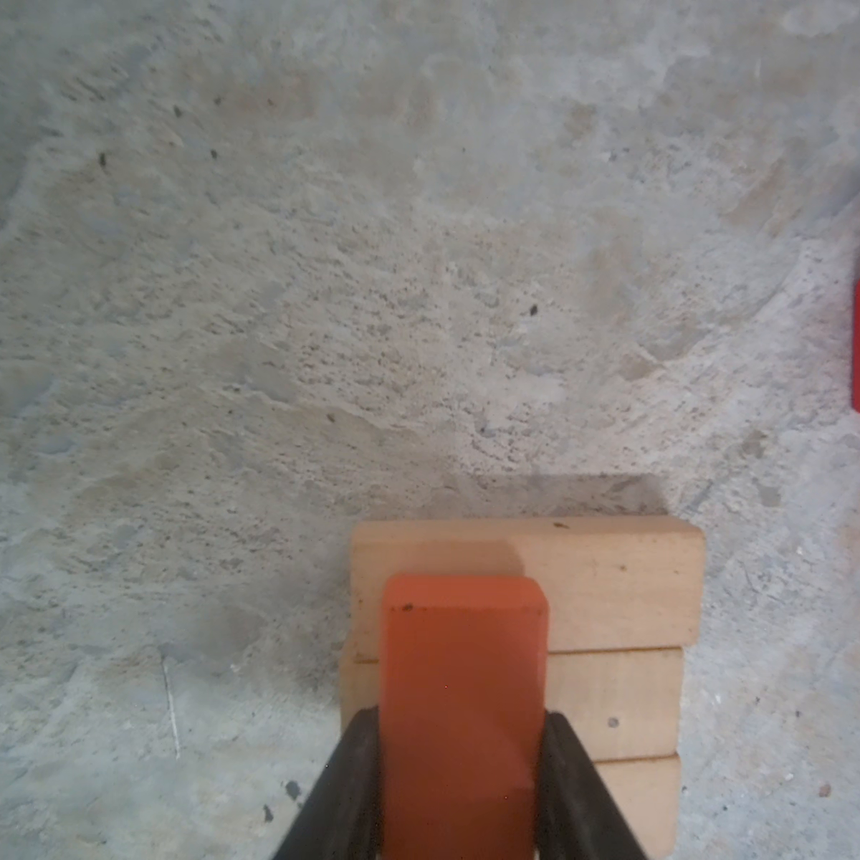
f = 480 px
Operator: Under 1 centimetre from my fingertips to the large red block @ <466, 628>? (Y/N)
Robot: N
